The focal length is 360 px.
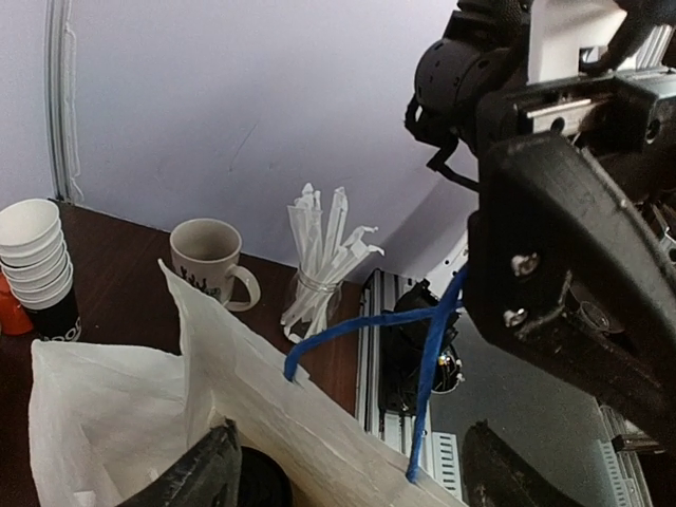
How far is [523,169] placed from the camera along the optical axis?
0.198ft

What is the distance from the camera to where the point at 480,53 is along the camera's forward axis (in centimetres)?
13.6

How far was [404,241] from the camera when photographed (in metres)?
0.670

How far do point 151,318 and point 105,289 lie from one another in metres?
0.101

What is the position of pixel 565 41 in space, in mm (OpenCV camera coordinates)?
(66, -67, 79)

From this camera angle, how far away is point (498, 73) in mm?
123

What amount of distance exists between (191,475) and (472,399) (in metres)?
0.536

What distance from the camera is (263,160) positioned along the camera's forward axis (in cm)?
58.7

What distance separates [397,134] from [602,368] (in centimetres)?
53.7

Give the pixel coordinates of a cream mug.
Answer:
(208, 260)

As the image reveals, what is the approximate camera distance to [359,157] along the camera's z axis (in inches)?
22.77

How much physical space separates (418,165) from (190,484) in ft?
1.910

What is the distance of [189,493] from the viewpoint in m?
0.060

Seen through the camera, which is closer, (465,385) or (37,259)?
(37,259)

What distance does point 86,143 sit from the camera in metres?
0.566

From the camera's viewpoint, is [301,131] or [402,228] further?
[402,228]

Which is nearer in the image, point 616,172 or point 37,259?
point 616,172

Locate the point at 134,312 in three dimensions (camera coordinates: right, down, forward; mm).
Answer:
(-316, 71, 459)
